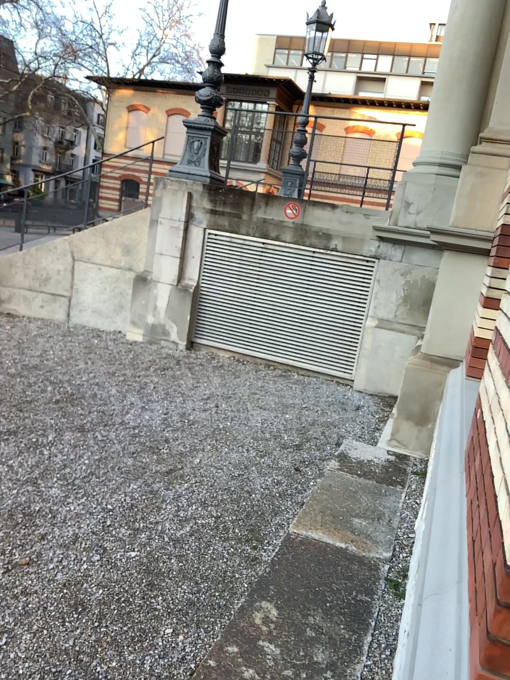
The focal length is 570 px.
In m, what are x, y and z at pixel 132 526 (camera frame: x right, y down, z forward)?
(-0.67, 1.06, 3.13)

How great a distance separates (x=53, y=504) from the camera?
10.6ft

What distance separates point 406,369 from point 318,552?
2.25 metres

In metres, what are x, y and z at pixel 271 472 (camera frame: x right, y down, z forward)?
(0.12, 1.03, 4.16)

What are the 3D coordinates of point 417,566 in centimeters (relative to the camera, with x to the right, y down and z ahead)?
(52, 74, 181)

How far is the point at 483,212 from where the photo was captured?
14.9 ft

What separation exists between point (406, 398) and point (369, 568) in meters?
2.15

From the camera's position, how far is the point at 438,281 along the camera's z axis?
4.88m

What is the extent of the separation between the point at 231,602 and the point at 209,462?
5.24 ft

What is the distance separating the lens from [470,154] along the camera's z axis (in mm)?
4656

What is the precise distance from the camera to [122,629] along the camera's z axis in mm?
2352

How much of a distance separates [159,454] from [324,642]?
207 cm

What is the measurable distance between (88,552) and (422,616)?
6.07 ft

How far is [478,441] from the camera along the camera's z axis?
225 cm

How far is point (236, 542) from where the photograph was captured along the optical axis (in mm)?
3145

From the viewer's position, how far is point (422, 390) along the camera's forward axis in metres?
4.86

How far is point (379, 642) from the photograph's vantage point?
246cm

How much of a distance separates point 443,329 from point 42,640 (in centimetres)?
379
